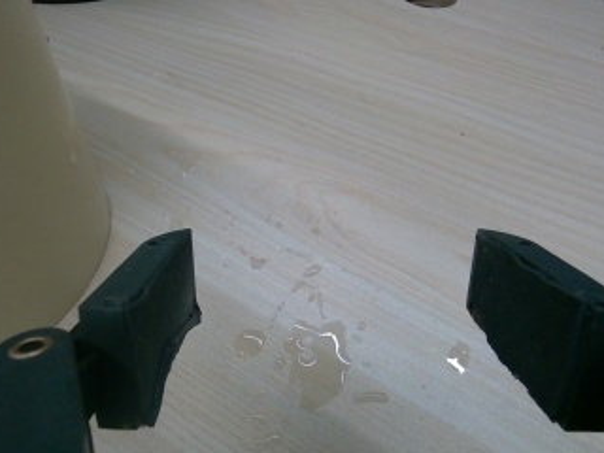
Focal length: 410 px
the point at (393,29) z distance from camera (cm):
31
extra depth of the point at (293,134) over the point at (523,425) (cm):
9
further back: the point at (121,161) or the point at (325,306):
point at (121,161)
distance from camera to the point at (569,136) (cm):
24
